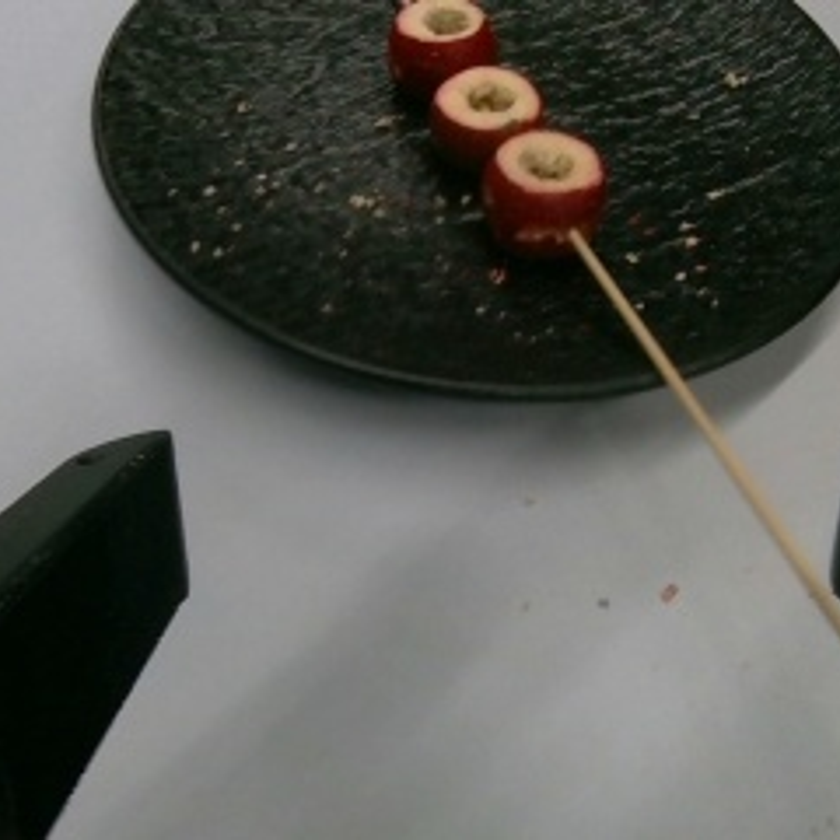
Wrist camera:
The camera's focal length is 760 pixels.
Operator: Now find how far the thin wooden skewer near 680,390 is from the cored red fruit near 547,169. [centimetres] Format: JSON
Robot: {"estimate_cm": 6.4}
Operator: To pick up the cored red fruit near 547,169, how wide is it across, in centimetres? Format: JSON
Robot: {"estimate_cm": 2.8}
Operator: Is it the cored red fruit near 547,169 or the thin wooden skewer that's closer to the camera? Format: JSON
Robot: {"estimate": "thin wooden skewer"}
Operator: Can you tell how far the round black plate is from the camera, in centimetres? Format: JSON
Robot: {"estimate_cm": 19.2}
